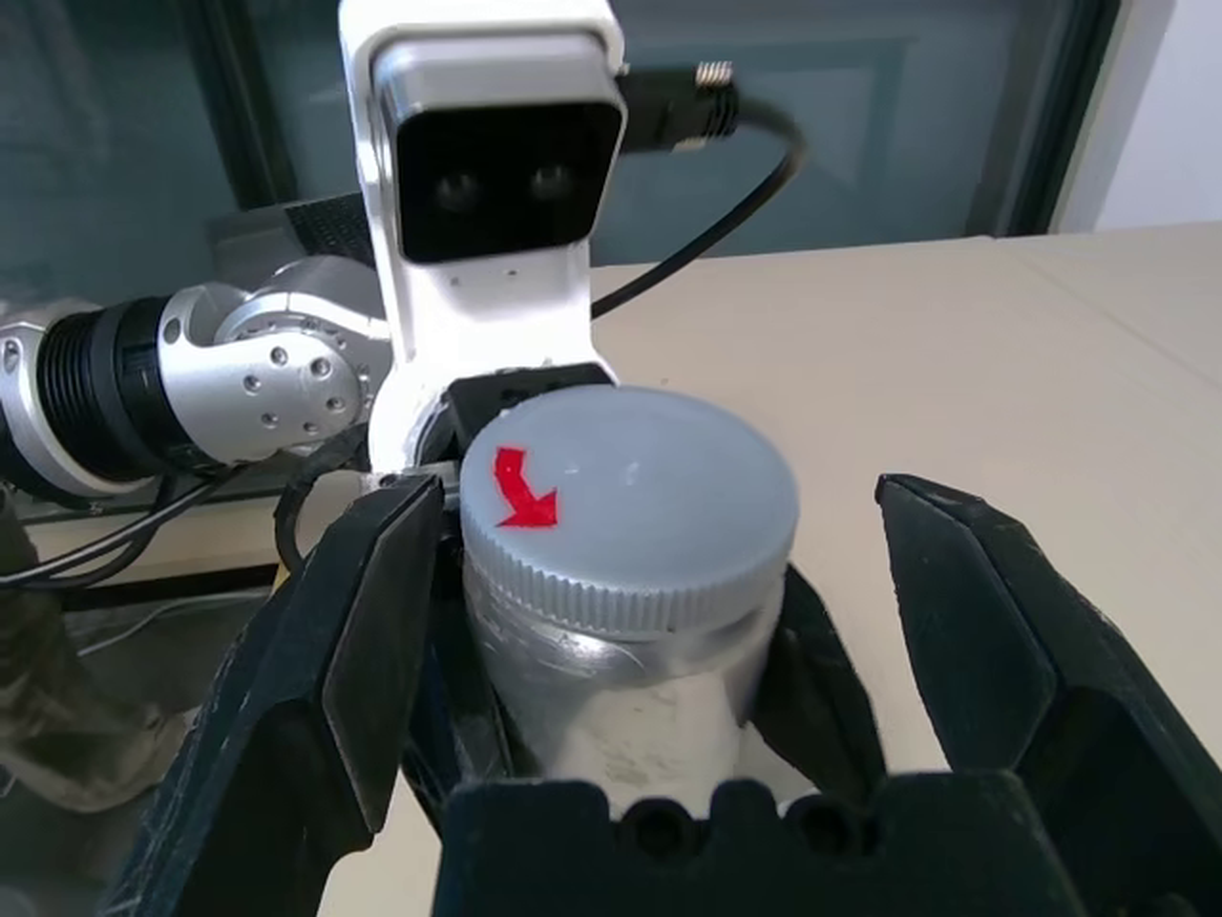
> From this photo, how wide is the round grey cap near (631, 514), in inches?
1.9 inches wide.
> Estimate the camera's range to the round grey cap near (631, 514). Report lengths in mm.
I'd estimate 110 millimetres.
